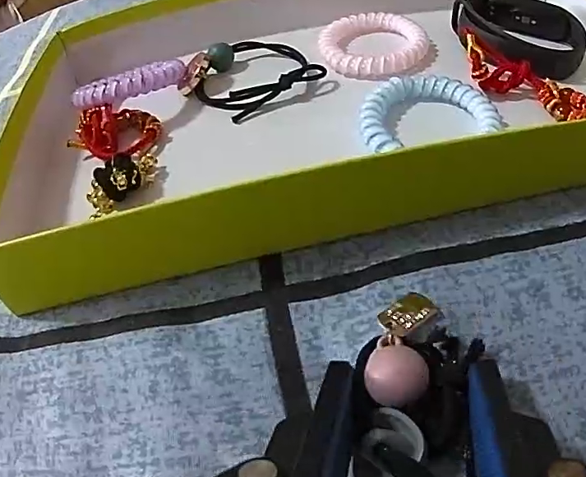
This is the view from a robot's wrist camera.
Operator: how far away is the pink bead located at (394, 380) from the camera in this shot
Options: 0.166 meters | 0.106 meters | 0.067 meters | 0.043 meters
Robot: 0.106 meters
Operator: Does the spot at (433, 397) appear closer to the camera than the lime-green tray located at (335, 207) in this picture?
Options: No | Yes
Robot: Yes
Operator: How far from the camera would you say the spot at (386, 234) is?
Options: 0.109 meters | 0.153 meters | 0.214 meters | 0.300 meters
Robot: 0.153 meters
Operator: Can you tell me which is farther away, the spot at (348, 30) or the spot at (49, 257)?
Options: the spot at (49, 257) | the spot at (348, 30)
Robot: the spot at (348, 30)
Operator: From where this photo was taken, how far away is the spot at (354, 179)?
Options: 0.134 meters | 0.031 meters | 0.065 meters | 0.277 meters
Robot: 0.134 meters
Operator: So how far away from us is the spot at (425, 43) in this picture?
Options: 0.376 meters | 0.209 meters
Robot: 0.209 meters
